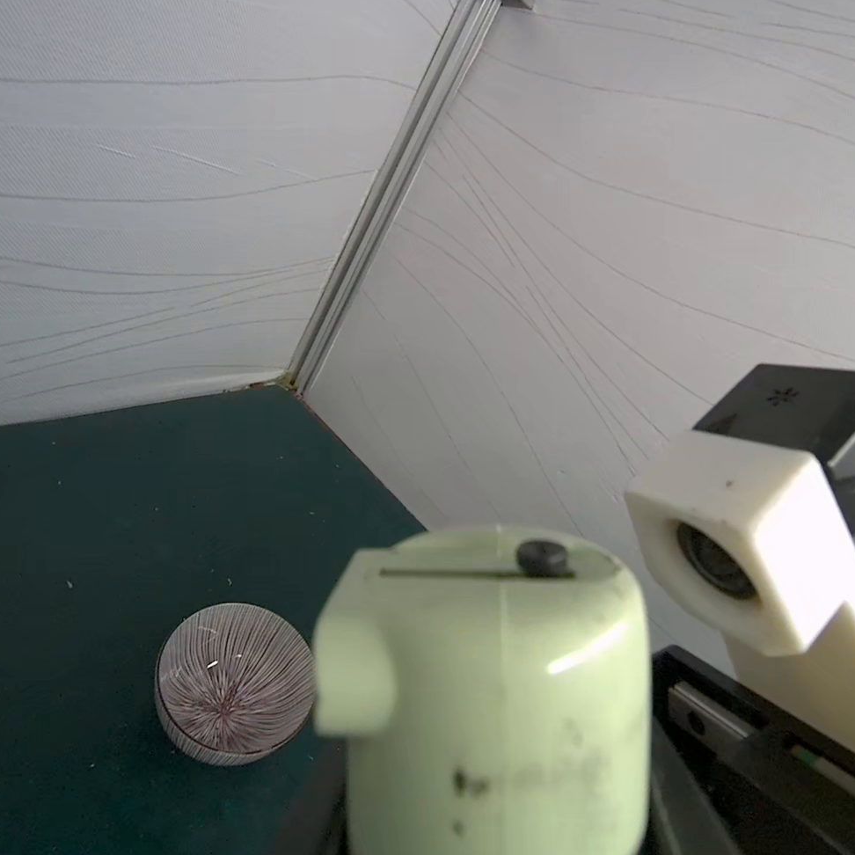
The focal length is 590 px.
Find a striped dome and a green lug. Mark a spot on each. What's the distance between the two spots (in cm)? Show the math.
Striped dome: at (237, 683), depth ≈ 45.8 cm
Green lug: at (353, 675), depth ≈ 6.6 cm
Gap in the image plane ≈ 25.0 cm
Depth gap = 45.8 - 6.6 = 39.2 cm
Straight-line distance = √(gap in the image plane² + depth gap²) = √(25.0² + 39.2²) = 46.5 cm
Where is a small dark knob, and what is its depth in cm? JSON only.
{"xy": [544, 554], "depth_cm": 7.4}
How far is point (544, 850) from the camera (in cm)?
6.4
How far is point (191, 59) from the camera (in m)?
0.492
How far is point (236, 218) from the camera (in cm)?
63.3
